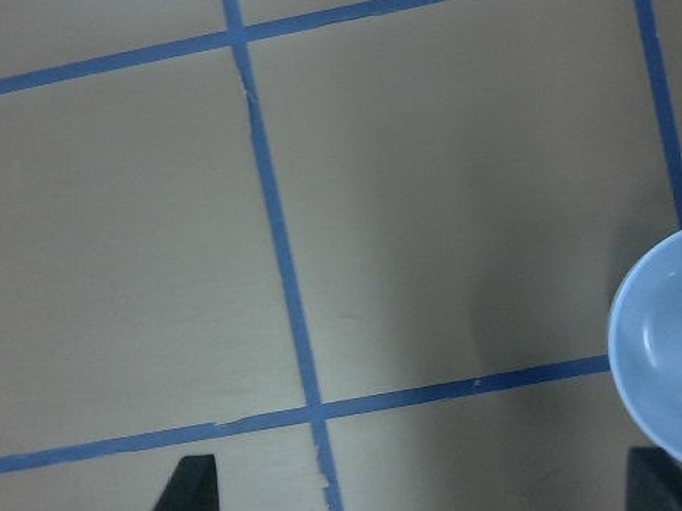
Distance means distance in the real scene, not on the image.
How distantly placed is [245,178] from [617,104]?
230 mm

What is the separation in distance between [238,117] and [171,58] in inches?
2.24

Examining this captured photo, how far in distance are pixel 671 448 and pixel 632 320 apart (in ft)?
0.239

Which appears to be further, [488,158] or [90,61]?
[90,61]

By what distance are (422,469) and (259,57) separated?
0.273 m

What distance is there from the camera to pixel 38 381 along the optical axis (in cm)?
44.1

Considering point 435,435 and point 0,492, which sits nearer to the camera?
point 435,435

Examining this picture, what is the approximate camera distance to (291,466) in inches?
16.72

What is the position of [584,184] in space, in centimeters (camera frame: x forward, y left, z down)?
(39.4, -14.6, -4.2)

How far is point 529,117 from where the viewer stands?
15.56 inches

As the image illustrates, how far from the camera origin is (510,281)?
1.321 ft

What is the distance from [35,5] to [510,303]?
1.159ft

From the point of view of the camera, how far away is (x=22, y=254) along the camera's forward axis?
0.438 meters

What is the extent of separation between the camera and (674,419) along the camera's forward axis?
1.225 ft

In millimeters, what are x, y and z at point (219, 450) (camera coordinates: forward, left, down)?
(430, 76, 122)

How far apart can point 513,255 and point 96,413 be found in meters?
0.280

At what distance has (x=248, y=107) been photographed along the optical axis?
1.360 feet

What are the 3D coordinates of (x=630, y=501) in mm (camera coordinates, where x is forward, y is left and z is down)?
(145, -63, 53)

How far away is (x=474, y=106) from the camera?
39.9 cm

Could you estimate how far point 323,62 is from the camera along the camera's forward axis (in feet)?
1.337
